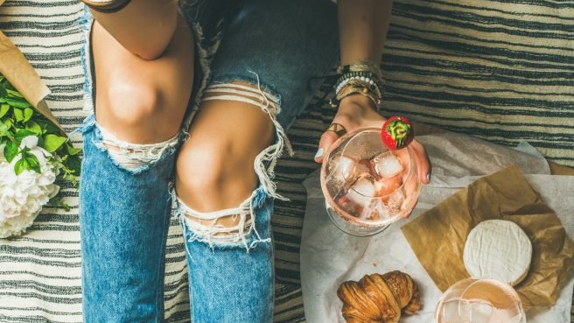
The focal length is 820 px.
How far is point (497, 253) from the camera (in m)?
1.335
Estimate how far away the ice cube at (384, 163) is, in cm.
117.1
